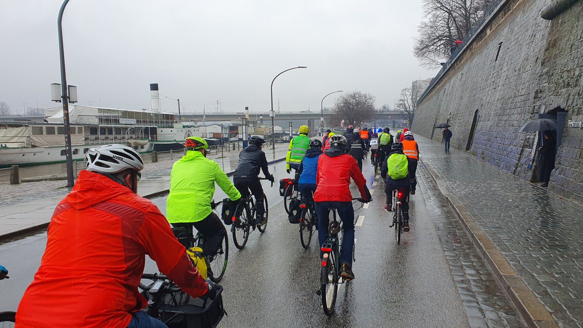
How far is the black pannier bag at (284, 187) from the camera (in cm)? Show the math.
Edge pixels: (283, 178), (283, 196)
Actual size ≈ 34.8 cm
Apparent size = 196 - 178 = 18 px
Focal length ≈ 410 px
Distance = focal length · actual size / apparent size = 410 · 34.8 / 18 = 792.7 cm
